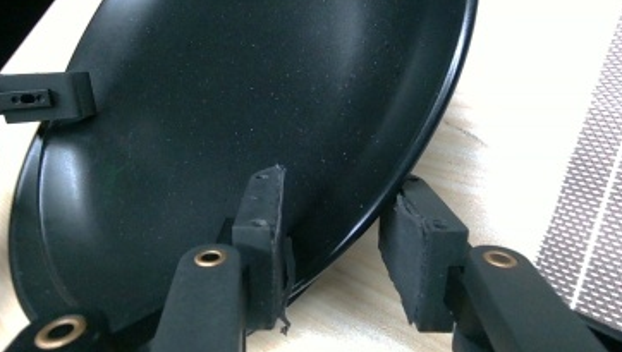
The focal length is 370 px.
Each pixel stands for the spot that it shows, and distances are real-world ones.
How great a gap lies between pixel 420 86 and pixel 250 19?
11.9 centimetres

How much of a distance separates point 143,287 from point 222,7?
0.461 feet

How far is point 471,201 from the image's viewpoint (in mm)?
141

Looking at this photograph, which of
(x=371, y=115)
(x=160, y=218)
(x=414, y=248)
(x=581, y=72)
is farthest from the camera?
(x=160, y=218)

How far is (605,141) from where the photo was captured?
131 mm

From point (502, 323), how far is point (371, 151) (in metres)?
0.052

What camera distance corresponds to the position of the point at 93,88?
0.212 meters

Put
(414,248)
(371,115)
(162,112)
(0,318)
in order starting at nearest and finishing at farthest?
(414,248)
(371,115)
(162,112)
(0,318)

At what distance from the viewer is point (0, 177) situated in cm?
29.2

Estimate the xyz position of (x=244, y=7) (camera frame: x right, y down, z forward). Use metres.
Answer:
(-0.033, -0.084, 0.183)

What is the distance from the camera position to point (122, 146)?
0.635ft

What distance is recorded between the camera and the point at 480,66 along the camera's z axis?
6.40 inches

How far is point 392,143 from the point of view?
0.091m

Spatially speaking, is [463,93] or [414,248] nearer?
[414,248]

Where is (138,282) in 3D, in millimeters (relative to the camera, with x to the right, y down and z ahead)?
(-73, 45, 156)

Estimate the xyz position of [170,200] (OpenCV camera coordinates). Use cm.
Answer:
(-6.5, 1.1, 17.1)

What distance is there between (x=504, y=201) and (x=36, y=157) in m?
0.234

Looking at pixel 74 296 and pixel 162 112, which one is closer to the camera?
pixel 74 296

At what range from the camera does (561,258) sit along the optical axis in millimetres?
122

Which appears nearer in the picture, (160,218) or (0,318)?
(160,218)

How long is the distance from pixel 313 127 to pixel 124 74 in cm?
13.6

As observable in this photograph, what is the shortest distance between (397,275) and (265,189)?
0.037 meters

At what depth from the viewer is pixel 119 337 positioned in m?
0.061
